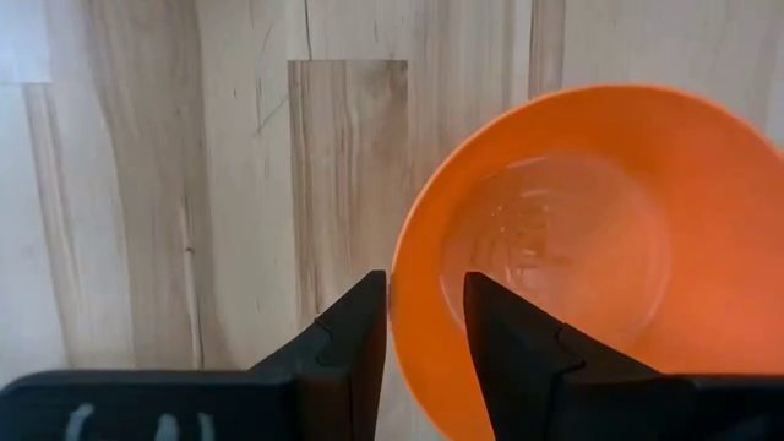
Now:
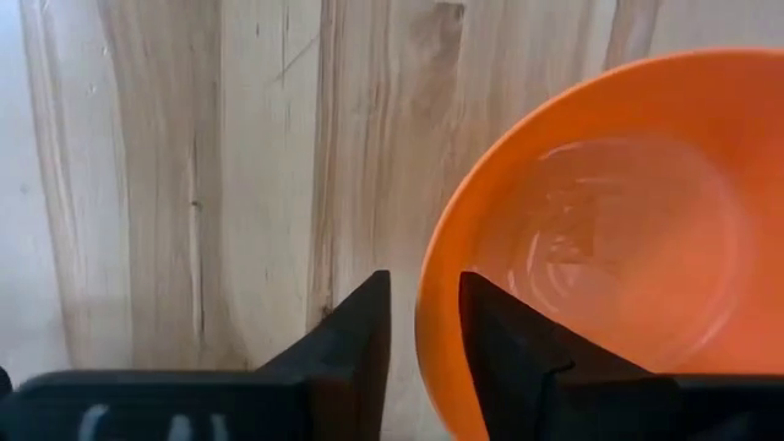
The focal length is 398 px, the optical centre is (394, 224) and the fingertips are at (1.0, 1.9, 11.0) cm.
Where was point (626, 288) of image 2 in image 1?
[573, 283]
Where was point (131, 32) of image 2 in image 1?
[124, 104]
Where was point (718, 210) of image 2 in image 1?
[641, 216]
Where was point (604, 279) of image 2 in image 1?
[553, 277]
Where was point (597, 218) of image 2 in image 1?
[543, 226]
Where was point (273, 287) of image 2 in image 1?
[265, 316]
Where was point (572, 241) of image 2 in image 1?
[524, 248]
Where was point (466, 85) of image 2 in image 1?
[416, 125]
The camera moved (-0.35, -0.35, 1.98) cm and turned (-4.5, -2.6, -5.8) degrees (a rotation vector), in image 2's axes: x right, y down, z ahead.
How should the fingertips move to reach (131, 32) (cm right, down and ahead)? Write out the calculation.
Match in image 1: (124, 104)
Lens distortion: small
Corrected for the turn = (124, 104) rotated by (4.5, 2.6, 5.8) degrees = (157, 47)
Shift in x = 157 − 131 = 26 px
Pixels from centre = 157 − 394 = -237 px
Depth = (focal length × move right − pixels from centre × move ahead) ÷ shift = (398 × (-0.35) − (-237) × 1.98) ÷ 26 = (-139.3 − (-469.26)) ÷ 26 = 329.96 ÷ 26 = 12.7 cm
Right of the camera = (x − centre x) × depth ÷ focal length = (131 − 394) × 12.7 ÷ 398 = -8.4 cm
Down from the camera = (y − centre y) × depth ÷ focal length = (32 − 224) × 12.7 ÷ 398 = -6.1 cm
From the fingertips = (right, down, depth) − fingertips = (-8.4, -6.1, 12.7) − (1.0, 1.9, 11.0) = (-9.4, -8.0, 1.7) cm
Would closing now pinch that exact spot? no
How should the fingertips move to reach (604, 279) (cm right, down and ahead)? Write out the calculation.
Match in image 1: (553, 277)
Lens distortion: small
Corrected for the turn = (553, 277) rotated by (4.5, 2.6, 5.8) degrees = (568, 263)
Shift in x = 568 − 604 = -36 px
Pixels from centre = 568 − 394 = 174 px
Depth = (focal length × move right − pixels from centre × move ahead) ÷ shift = (398 × (-0.35) − 174 × 1.98) ÷ (-36) = (-139.3 − 344.52) ÷ (-36) = -483.82 ÷ (-36) = 13.4 cm
Right of the camera = (x − centre x) × depth ÷ focal length = (604 − 394) × 13.4 ÷ 398 = 7.1 cm
Down from the camera = (y − centre y) × depth ÷ focal length = (279 − 224) × 13.4 ÷ 398 = 1.9 cm
From the fingertips = (right, down, depth) − fingertips = (7.1, 1.9, 13.4) − (1.0, 1.9, 11.0) = (6.1, 0.0, 2.4) cm
Would closing now pinch that exact spot? no
